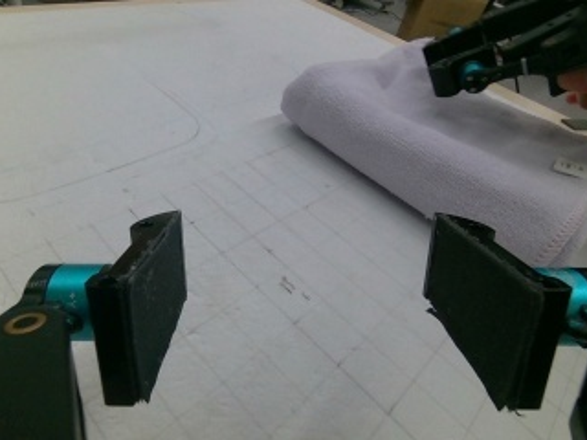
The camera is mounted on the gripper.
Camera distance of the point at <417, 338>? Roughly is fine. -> The depth is 18 centimeters.
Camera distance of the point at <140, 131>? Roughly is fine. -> The depth is 24 centimeters.
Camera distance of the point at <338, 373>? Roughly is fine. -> The depth is 16 centimeters.
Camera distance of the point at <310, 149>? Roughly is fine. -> The depth is 27 centimeters.
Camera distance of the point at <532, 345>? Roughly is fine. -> The depth is 7 centimeters.
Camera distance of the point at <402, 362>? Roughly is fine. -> The depth is 17 centimeters.
